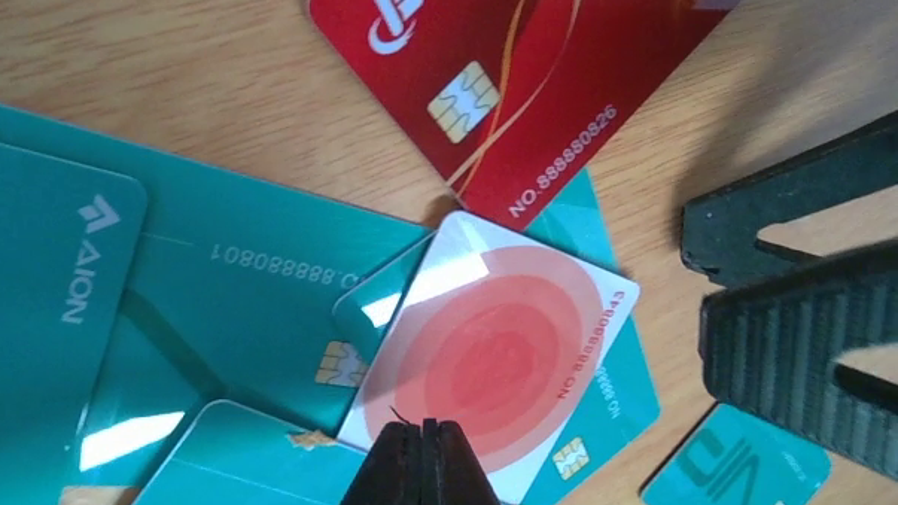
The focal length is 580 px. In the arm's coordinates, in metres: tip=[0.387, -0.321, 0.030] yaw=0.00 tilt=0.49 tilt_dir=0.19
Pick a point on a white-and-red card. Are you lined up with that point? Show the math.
White-and-red card: pixel (504, 355)
Spot straight below the gripper: (385, 405)
Gap right in the picture ≈ 0.025 m
Gap up in the picture ≈ 0.004 m
Picture right, in the arm's axes = (cos(yaw), sin(yaw)) = (cos(0.00), sin(0.00)) = (1.000, 0.000)
Picture up, in the arm's axes = (-sin(yaw), cos(yaw)) = (0.000, 1.000)
Move = gap right × picture right + gap up × picture up = 0.025 × (1.000, 0.000) + 0.004 × (0.000, 1.000) = (0.025, 0.004) m
New position = tip + move = (0.387, -0.321) + (0.025, 0.004) = (0.412, -0.317) m
Length of the move = √(0.025² + 0.004²) = 0.025 m
Lined up (within 0.02 m)? 0.025 ≥ 0.02, so no
